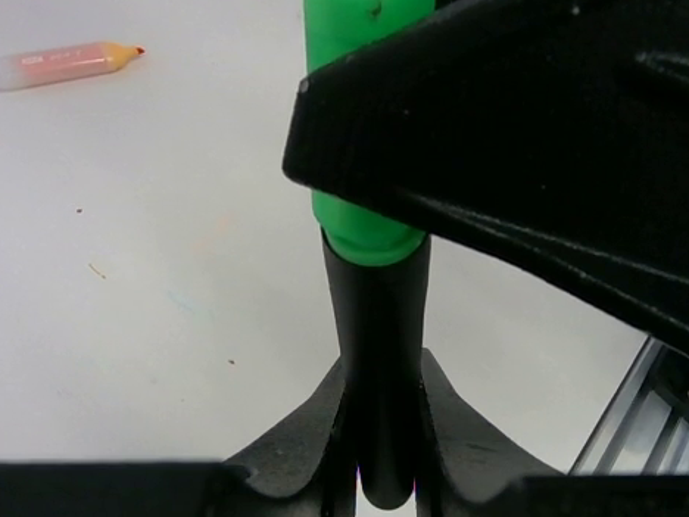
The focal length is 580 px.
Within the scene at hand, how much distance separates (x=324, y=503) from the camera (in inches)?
2.58

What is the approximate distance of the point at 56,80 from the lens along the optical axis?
0.42m

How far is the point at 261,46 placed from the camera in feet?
1.67

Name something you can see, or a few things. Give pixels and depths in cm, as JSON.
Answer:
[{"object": "black pen", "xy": [379, 320], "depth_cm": 8.7}, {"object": "bright green cap", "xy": [368, 22], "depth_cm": 6.3}]

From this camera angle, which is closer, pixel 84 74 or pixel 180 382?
pixel 180 382

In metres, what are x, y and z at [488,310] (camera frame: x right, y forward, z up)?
(0.107, 0.424, -0.039)

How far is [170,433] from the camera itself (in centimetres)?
31.9

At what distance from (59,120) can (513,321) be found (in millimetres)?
349

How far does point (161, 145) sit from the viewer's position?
42.2cm

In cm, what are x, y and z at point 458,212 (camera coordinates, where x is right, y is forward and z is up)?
(1.2, 6.0, 0.5)

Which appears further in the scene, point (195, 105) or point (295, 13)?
point (295, 13)

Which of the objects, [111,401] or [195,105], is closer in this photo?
[111,401]

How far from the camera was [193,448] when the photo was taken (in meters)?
0.32

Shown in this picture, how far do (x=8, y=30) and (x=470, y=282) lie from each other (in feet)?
1.25

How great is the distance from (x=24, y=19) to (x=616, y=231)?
501mm

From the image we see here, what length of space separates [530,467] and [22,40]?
480 mm

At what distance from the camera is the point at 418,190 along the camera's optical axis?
2.35 inches

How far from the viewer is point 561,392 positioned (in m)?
0.40
